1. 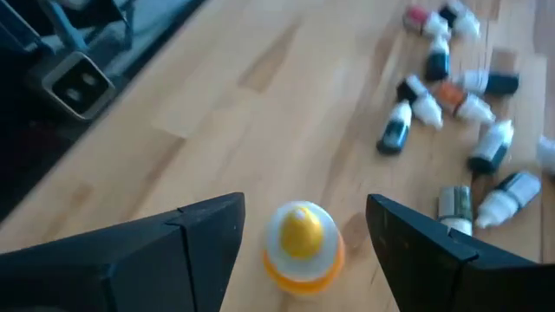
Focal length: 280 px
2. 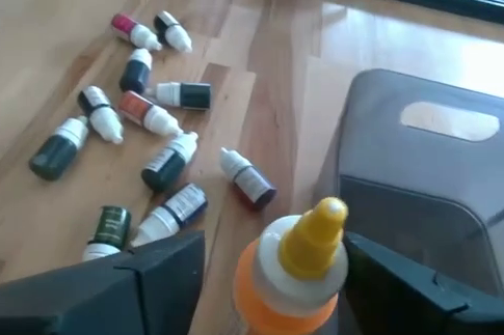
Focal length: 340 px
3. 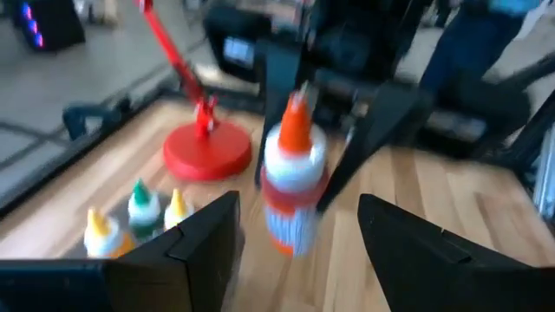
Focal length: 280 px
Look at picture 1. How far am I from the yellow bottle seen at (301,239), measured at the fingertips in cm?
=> 1.5
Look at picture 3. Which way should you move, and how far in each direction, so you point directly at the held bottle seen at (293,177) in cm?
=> left: 0.4, then up: 0.7
